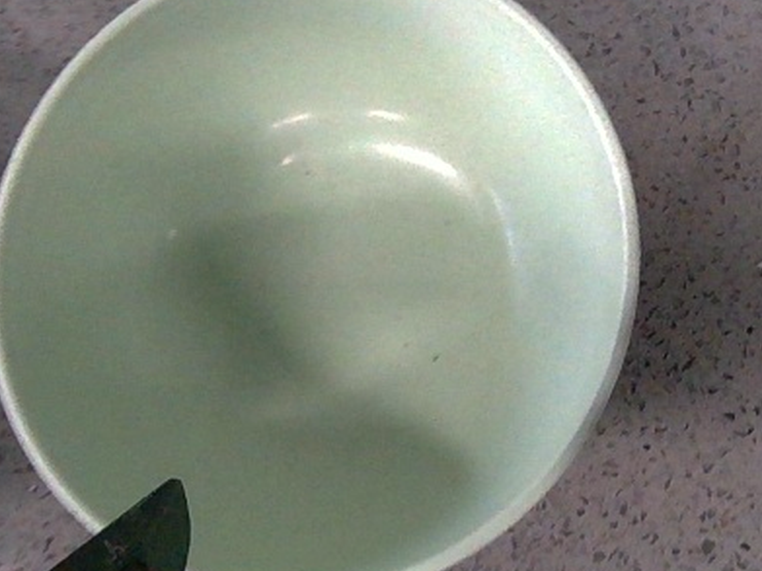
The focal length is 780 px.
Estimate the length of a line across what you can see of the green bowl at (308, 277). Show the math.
Real size ~ 12.8 cm
Opposite edges: (40, 107), (586, 435)
Size in the image = sqrt((586 - 40)**2 + (435 - 107)**2) = 637 px
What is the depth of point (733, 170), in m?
0.196
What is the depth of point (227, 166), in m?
0.198
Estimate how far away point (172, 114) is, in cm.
18.0
